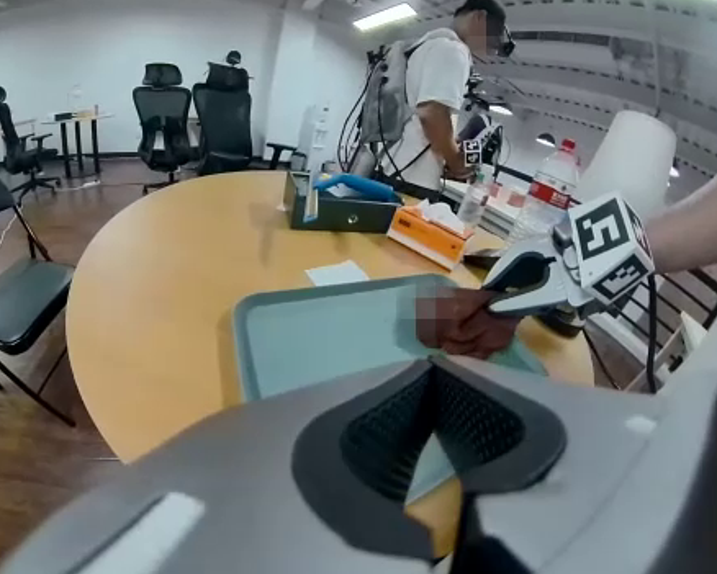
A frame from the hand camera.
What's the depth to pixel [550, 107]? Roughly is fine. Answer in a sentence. The camera sees pixel [550, 107] at a depth of 3333 millimetres.
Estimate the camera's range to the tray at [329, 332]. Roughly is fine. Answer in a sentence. From where the picture was taken, the tray at [329, 332] is about 279 millimetres away.
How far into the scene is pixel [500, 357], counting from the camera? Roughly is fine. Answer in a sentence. The camera is separated from pixel [500, 357] by 308 millimetres.
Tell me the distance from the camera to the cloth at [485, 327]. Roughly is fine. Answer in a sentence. The image puts the cloth at [485, 327] at a depth of 293 millimetres.
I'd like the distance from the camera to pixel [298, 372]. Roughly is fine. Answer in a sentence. The camera sees pixel [298, 372] at a depth of 231 millimetres.
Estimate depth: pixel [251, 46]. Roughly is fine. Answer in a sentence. The distance between the lens and pixel [251, 46] is 2271 millimetres.
